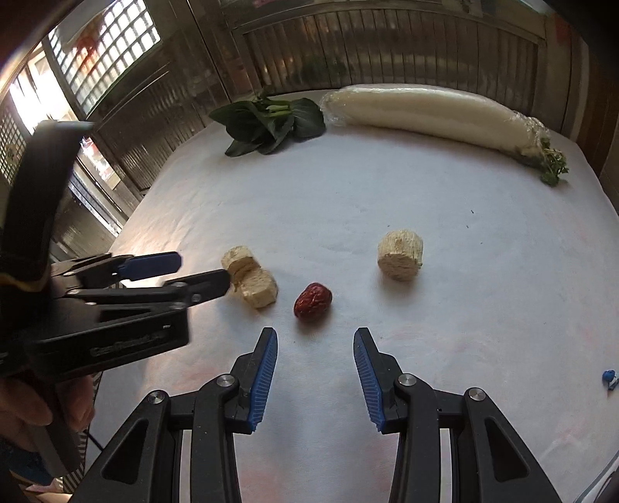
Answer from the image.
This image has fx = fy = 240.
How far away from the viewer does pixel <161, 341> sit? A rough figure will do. Around 8 centimetres
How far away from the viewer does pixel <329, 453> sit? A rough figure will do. Around 11 centimetres
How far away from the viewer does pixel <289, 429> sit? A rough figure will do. Around 13 centimetres
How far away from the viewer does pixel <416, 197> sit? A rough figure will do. Around 19 centimetres
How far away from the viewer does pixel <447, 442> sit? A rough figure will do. Around 10 centimetres
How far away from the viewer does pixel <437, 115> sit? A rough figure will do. Around 21 centimetres
